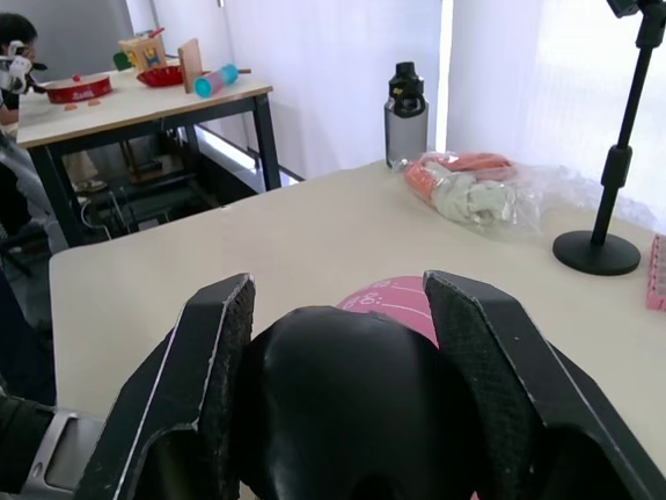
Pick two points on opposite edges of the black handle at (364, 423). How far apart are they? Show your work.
True size ~ 3.8 cm
Endpoints: (239, 423), (477, 423)
Size in the image = 477 - 239 = 238 px
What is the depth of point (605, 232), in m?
0.588
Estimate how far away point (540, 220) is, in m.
0.684
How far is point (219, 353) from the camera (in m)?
0.068
